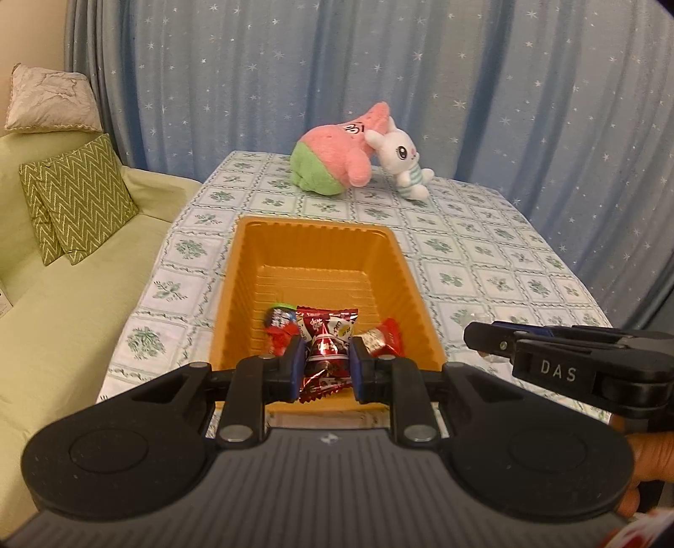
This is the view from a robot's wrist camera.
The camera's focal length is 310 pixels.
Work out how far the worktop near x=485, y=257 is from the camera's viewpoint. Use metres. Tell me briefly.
In camera coordinates, the worktop near x=485, y=257 has a depth of 0.535 m.
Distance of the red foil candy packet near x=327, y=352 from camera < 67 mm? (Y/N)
N
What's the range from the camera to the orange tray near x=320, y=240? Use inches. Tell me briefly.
Along the camera's viewing axis, the orange tray near x=320, y=240 is 17.0 in out.
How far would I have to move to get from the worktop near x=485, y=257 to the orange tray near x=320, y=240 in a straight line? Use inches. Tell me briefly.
Straight-line distance, the worktop near x=485, y=257 to the orange tray near x=320, y=240: 12.6 in.
